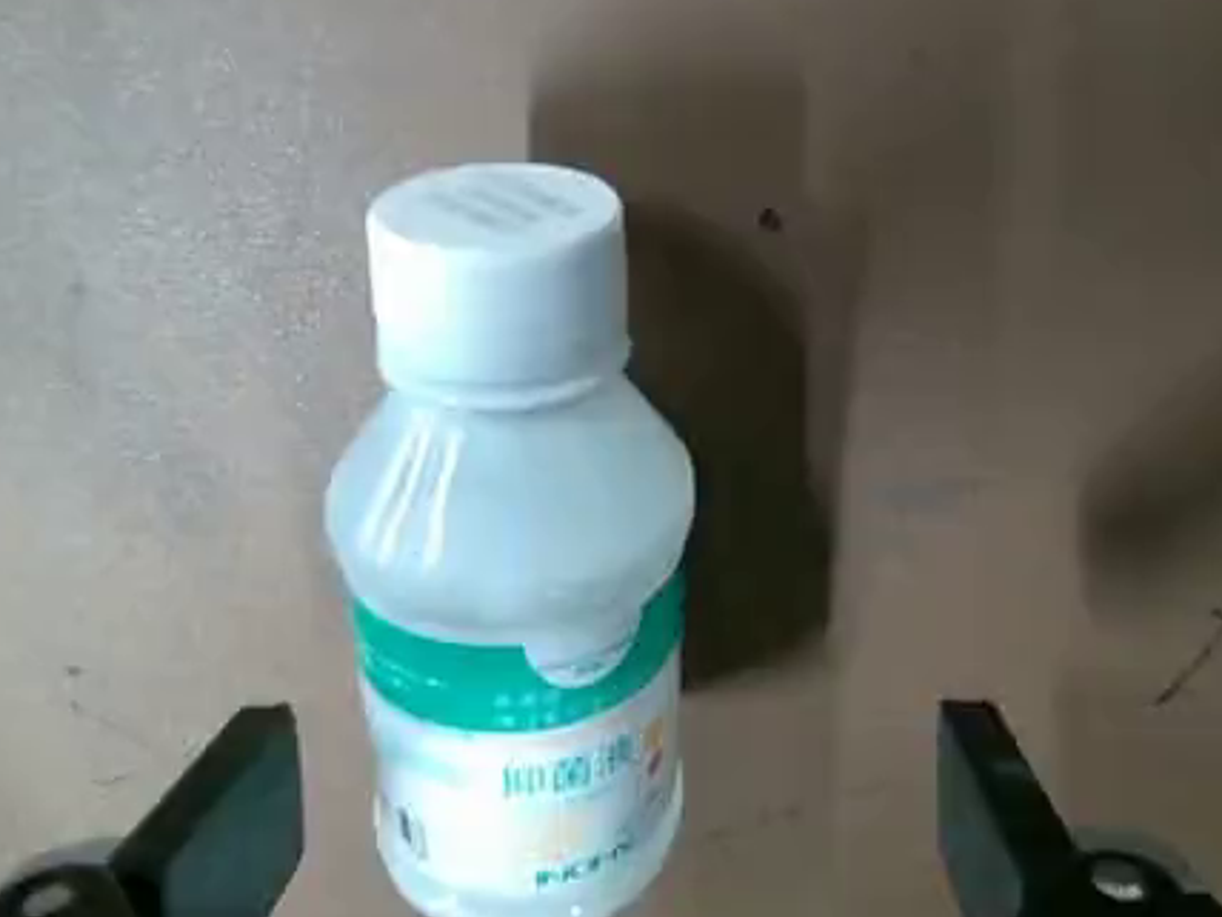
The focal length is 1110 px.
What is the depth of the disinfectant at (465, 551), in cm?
13.2
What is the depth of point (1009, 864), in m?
0.106
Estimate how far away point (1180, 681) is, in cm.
17.3
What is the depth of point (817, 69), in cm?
13.7
